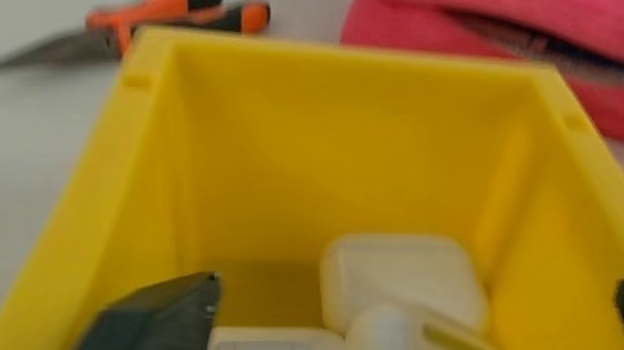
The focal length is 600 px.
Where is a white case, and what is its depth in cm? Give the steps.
Location: (428, 271)
Opposite edges: (321, 284), (478, 282)
Size in pixels = √((478 - 321)² + (284 - 282)²) = 157 px
Real size ≈ 4.9 cm
Distance = focal length · real size / size in pixels = 600 · 4.9 / 157 = 18.7 cm
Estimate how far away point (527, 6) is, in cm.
31.0
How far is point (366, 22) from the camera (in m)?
0.357
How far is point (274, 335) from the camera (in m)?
0.162
